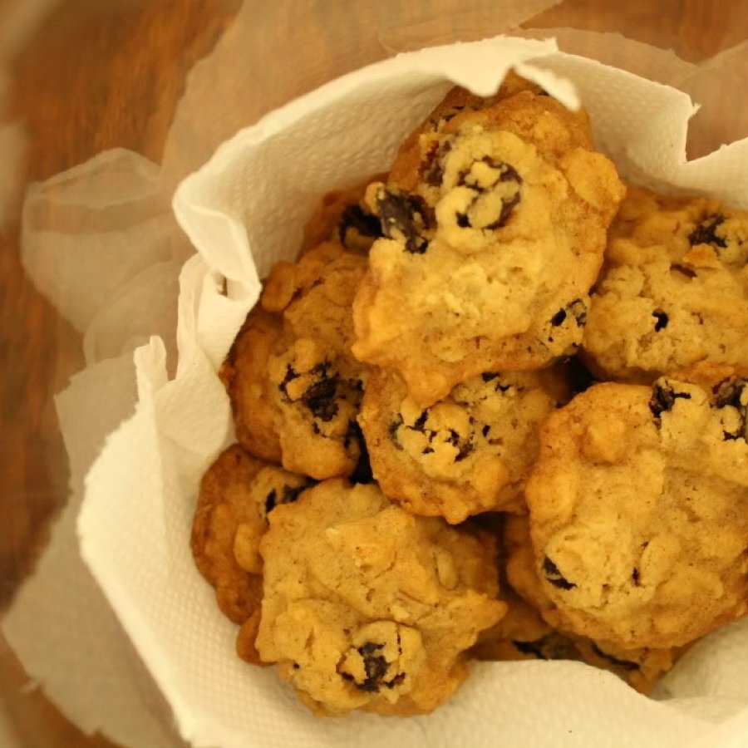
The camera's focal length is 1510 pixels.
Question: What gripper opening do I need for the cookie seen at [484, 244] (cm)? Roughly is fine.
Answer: 5

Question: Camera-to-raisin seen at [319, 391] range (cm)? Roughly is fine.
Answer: 31

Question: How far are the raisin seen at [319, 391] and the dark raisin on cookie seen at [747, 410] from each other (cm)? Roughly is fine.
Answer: 9

